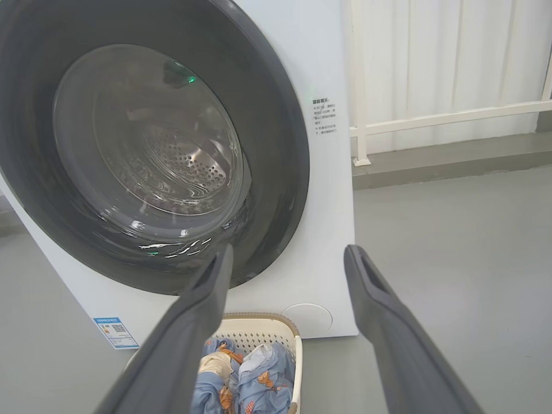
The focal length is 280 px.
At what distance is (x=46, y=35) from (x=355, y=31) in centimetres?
105.3

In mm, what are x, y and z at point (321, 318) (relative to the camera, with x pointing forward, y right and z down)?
(570, 95, 233)

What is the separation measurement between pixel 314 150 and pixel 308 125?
0.037 m

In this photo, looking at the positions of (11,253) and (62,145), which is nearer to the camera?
(62,145)

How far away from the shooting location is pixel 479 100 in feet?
4.081

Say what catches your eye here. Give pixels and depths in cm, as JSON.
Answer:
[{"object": "door", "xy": [10, 132], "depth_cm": 41.7}]

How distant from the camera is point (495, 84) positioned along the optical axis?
1210 mm

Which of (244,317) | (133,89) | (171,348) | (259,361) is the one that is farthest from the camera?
(244,317)

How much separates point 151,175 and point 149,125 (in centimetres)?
8.9

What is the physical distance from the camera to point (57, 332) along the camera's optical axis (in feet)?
2.600

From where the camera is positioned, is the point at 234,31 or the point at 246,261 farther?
the point at 246,261

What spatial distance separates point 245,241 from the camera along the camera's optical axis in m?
0.445

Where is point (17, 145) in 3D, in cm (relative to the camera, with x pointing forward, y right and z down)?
(42.7, -39.1, -9.3)

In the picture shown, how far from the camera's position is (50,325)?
82.7 cm

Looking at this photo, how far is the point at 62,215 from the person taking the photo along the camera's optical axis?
0.476 m

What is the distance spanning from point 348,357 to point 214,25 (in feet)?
2.022

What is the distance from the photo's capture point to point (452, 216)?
38.09 inches

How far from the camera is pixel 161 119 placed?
0.445 m
